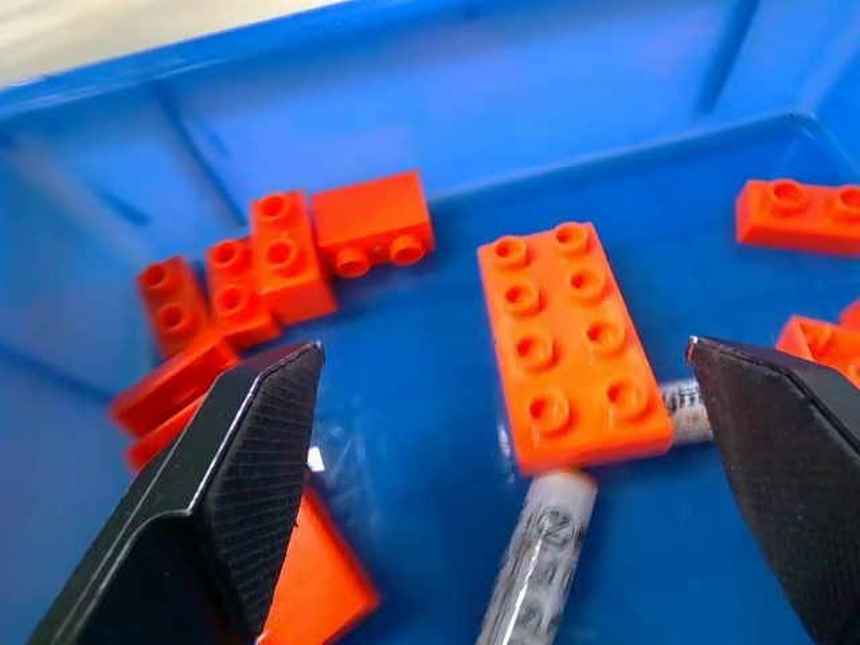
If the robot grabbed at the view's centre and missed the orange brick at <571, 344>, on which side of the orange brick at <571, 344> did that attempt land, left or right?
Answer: Left.
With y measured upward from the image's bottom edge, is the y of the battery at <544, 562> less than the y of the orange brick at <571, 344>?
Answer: Yes.
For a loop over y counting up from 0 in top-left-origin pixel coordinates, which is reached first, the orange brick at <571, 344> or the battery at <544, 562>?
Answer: The orange brick.
